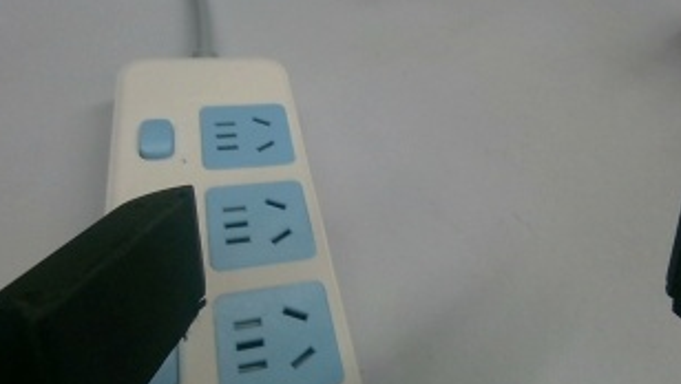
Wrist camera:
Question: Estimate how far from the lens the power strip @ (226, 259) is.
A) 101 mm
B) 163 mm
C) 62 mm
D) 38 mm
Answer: B

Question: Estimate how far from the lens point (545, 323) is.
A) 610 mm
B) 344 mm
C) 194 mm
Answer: C

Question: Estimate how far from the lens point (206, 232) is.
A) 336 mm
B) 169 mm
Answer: B

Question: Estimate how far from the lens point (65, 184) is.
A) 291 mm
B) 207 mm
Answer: B

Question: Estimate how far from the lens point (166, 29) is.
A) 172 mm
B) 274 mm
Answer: B

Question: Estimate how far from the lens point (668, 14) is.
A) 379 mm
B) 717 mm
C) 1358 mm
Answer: A

